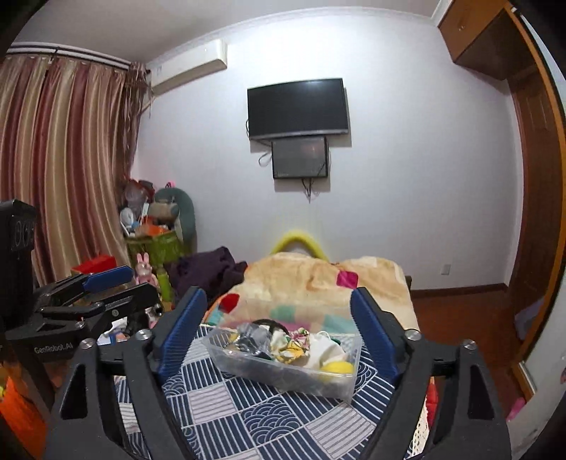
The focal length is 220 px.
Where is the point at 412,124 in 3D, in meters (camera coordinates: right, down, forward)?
(0.990, -0.809, 1.215)

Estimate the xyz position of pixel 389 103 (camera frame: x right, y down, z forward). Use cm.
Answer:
(82.5, -95.9, 122.5)

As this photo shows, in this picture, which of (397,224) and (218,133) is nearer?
(397,224)

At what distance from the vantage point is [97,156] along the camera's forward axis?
1.321m

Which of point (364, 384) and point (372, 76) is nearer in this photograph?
point (364, 384)

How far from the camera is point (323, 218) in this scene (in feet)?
5.199

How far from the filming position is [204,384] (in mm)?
306

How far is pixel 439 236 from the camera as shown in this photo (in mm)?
1352

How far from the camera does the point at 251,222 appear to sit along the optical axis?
1.738m

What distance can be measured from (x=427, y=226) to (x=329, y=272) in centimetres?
109.6

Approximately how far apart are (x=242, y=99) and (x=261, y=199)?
84.4cm

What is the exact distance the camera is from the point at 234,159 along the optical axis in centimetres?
165.0

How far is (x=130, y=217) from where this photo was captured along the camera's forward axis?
1696 mm

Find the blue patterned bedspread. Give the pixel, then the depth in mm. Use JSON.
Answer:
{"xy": [248, 414], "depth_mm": 243}

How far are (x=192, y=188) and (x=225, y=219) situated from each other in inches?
16.76

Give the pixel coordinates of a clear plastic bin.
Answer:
(340, 384)

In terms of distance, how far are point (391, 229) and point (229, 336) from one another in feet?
4.741

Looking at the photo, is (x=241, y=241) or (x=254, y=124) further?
(x=241, y=241)

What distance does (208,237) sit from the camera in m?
1.885
